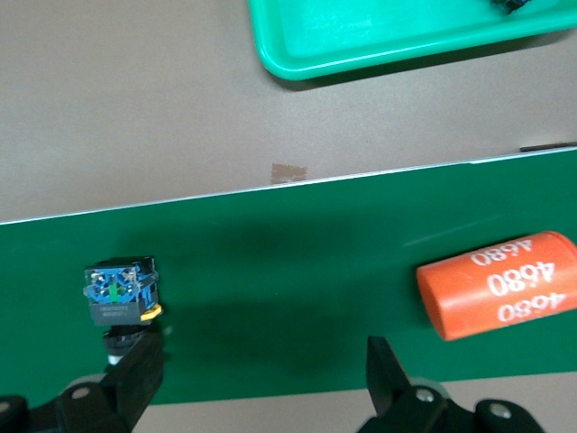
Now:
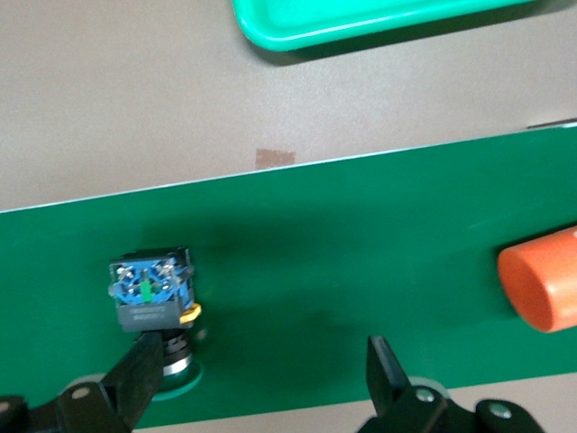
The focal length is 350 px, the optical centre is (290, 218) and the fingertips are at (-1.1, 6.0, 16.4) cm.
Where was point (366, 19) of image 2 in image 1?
[371, 52]
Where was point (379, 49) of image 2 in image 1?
[383, 77]
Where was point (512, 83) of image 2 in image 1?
[506, 108]
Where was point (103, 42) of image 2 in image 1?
[142, 69]
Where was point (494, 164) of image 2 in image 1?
[479, 185]
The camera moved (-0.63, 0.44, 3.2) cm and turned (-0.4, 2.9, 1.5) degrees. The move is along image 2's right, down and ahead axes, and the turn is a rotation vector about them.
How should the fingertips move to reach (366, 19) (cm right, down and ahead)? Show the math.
Same point in image 1: (371, 52)
Lens distortion: small
Without the rotation = (371, 52) rotated by (0.4, -2.9, -1.5) degrees = (348, 49)
Parallax in y = 49 − 19 = 30 px
Pixels from centre = 49 − 218 = -169 px
Depth = (focal length × move down − pixels from centre × move ahead) ÷ parallax = (350 × 0.44 − (-169) × 3.2) ÷ 30 = (154 − (-540.8)) ÷ 30 = 694.8 ÷ 30 = 23.2 cm
Right of the camera = (x − centre x) × depth ÷ focal length = (366 − 290) × 23.2 ÷ 350 = 5.0 cm
Down from the camera = (y − centre y) × depth ÷ focal length = (19 − 218) × 23.2 ÷ 350 = -13.2 cm
From the fingertips = (right, down, depth) − fingertips = (5.0, -13.2, 23.2) − (-1.1, 6.0, 16.4) = (6.1, -19.2, 6.8) cm
Would closing now pinch that exact spot? no
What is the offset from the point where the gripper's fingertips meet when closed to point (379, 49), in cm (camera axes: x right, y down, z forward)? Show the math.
Same point in image 1: (383, 77)
Lens distortion: small
Without the rotation = (383, 77) rotated by (0.4, -2.9, -1.5) degrees = (361, 74)
Parallax in y = 74 − 49 = 25 px
Pixels from centre = 74 − 218 = -144 px
Depth = (focal length × move down − pixels from centre × move ahead) ÷ parallax = (350 × 0.44 − (-144) × 3.2) ÷ 25 = (154 − (-460.8)) ÷ 25 = 614.8 ÷ 25 = 24.6 cm
Right of the camera = (x − centre x) × depth ÷ focal length = (379 − 290) × 24.6 ÷ 350 = 6.3 cm
Down from the camera = (y − centre y) × depth ÷ focal length = (49 − 218) × 24.6 ÷ 350 = -11.9 cm
From the fingertips = (right, down, depth) − fingertips = (6.3, -11.9, 24.6) − (-1.1, 6.0, 16.4) = (7.4, -17.9, 8.2) cm
Would closing now pinch that exact spot? no
